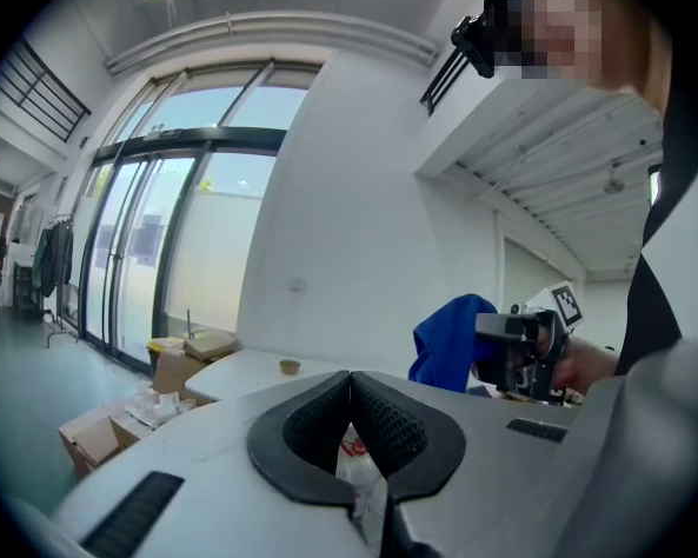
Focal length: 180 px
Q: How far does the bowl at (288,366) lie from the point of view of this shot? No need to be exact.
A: The bowl at (288,366) sits about 0.83 metres away.
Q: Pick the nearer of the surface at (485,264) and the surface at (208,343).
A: The surface at (208,343) is closest.
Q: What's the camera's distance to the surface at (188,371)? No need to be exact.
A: 0.67 metres from the camera.
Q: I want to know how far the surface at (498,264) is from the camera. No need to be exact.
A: Roughly 1.54 metres.
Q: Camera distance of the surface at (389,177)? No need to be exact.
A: Roughly 1.36 metres.
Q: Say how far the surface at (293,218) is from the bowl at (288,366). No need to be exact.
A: I'd say 0.96 metres.
